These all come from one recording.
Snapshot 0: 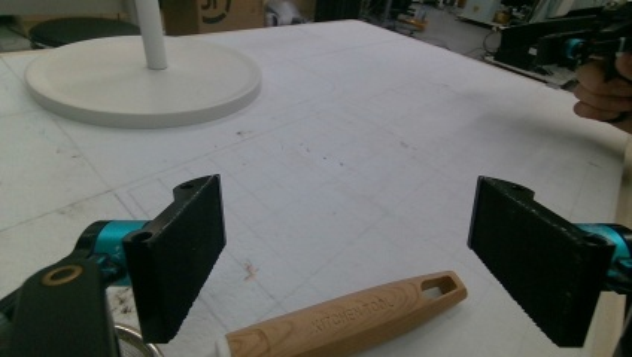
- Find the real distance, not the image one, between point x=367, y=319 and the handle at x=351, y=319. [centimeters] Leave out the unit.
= 0.8
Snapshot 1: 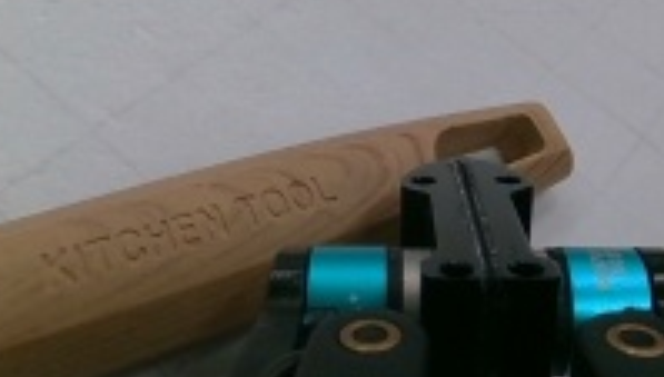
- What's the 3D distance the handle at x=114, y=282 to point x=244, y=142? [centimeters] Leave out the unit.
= 4.3
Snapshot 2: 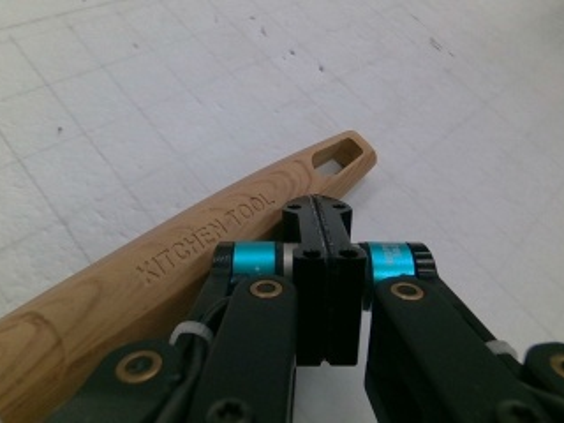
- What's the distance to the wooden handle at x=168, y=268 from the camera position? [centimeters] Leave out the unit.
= 8.2
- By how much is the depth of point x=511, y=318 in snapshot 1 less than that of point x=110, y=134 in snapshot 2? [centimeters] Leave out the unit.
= 4.8
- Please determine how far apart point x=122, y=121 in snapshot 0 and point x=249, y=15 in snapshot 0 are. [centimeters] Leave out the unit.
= 195.3
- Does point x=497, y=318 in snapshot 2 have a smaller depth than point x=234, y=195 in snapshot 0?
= yes
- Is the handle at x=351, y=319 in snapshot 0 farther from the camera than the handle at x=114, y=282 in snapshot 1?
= yes
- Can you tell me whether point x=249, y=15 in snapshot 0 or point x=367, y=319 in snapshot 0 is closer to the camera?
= point x=367, y=319 in snapshot 0
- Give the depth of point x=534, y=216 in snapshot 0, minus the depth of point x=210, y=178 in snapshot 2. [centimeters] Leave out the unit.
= -4.7
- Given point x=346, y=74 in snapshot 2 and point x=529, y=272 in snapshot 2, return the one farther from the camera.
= point x=346, y=74 in snapshot 2
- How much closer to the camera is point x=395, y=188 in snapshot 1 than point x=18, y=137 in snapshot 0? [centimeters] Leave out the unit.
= 12.4
